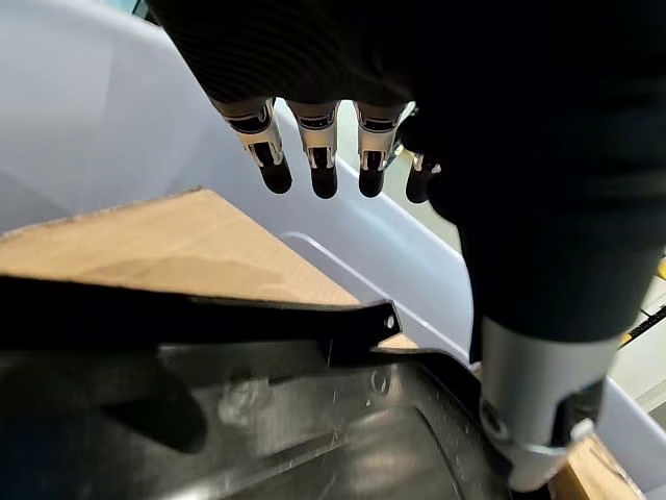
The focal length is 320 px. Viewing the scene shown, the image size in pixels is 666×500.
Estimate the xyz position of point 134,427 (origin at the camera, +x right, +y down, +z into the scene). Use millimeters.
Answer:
(-45, 35, 71)

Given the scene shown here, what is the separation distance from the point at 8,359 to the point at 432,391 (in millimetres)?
124

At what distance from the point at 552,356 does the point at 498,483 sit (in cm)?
8.5

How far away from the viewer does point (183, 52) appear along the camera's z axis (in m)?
0.085

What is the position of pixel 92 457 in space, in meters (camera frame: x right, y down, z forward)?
(-0.049, 0.038, 0.065)

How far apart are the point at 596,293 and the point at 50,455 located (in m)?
0.109

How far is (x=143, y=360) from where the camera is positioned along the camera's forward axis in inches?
3.19

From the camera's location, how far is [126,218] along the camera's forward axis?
0.109 metres

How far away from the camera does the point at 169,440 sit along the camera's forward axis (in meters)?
0.074

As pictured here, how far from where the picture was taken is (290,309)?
0.097 meters

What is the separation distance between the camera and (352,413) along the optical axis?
0.336ft

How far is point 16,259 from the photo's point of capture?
0.270ft

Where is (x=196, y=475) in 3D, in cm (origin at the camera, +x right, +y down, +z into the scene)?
(-3.2, 4.5, 7.2)

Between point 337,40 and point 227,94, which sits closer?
point 337,40

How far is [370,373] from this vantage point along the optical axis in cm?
11.6

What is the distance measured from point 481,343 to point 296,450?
5.5cm

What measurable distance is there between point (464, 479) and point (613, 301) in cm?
8.0

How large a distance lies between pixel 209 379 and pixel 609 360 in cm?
9.5

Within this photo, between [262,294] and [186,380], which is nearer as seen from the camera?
[186,380]

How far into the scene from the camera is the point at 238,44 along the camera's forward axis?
0.079 meters

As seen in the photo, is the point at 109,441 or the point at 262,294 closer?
the point at 109,441
